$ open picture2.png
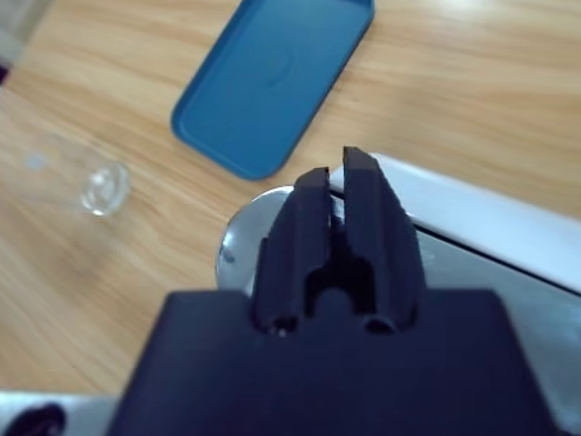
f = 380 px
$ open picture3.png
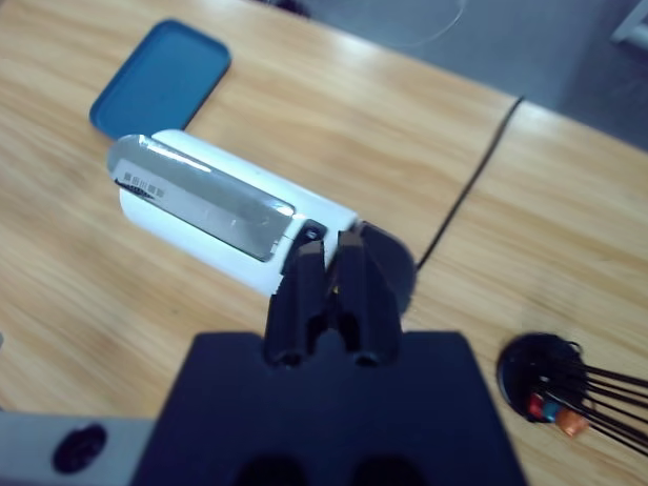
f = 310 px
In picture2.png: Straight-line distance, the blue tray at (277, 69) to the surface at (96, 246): 11.4 inches.
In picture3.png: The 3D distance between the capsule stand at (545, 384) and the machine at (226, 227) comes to 16.4 inches.
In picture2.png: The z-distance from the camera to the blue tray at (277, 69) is 16.0 inches.
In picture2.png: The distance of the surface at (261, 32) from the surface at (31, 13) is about 28.5 inches.
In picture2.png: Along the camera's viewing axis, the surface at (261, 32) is 16.9 inches out.
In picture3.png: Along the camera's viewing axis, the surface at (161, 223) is 10.6 inches out.
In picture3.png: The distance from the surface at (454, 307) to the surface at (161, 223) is 14.5 inches.
